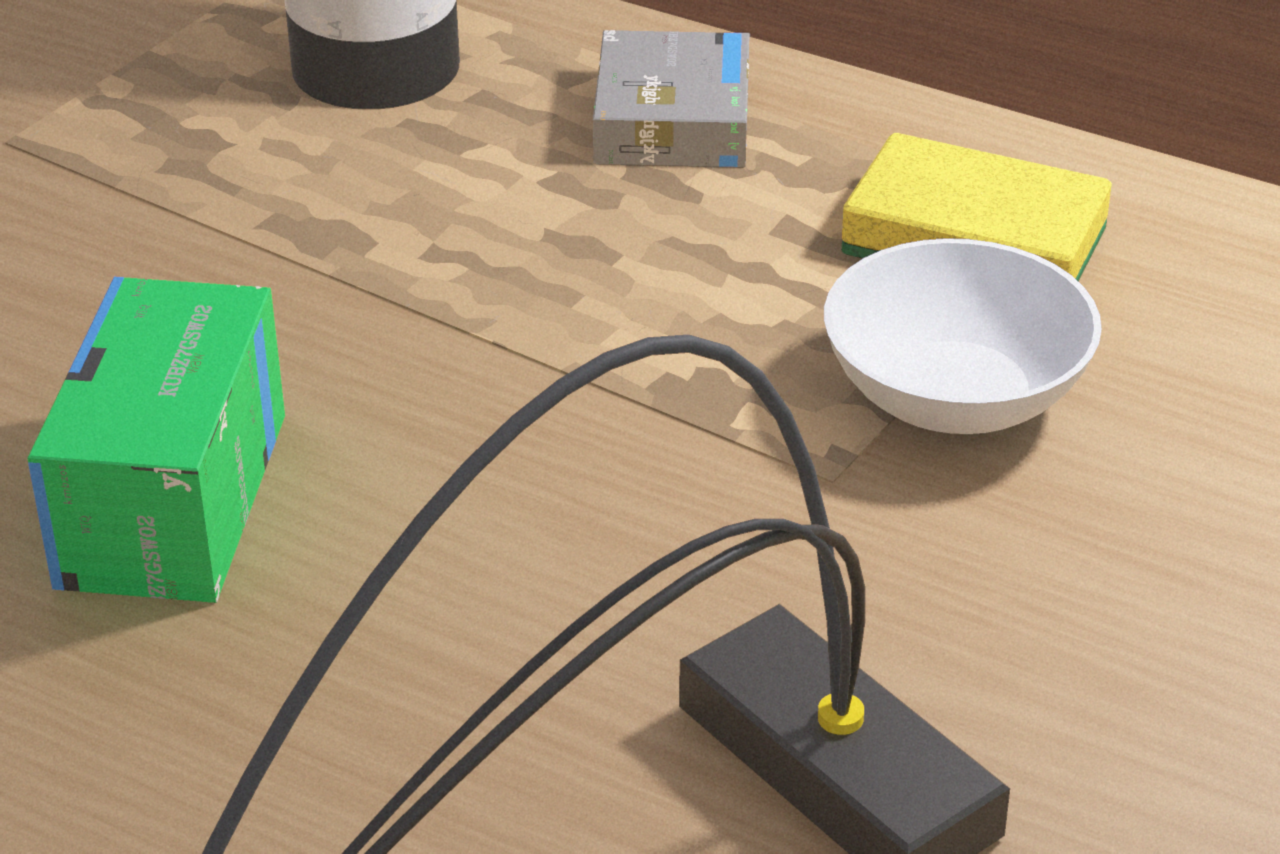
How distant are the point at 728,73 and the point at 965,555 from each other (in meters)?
0.35

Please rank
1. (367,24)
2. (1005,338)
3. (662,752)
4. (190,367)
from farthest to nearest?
(367,24) → (1005,338) → (190,367) → (662,752)

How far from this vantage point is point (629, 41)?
1372mm

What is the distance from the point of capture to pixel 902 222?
1.25 metres

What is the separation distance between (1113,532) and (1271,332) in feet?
0.54

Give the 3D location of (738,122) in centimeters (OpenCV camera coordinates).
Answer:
(4.8, -14.9, 131.3)

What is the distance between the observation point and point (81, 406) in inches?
42.17

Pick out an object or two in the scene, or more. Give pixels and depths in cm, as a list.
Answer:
- bowl (961, 333): 121.0 cm

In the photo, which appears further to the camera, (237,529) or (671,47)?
(671,47)

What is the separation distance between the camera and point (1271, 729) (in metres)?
1.03

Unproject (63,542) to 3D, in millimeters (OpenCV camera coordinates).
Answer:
(-230, 46, 1073)

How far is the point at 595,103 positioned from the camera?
1326 millimetres

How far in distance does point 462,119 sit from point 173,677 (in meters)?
0.41

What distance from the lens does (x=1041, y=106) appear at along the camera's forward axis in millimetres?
2864

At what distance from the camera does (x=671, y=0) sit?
9.987 feet

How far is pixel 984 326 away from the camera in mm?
1209

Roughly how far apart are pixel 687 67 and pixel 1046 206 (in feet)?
0.68

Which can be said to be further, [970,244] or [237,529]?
[970,244]
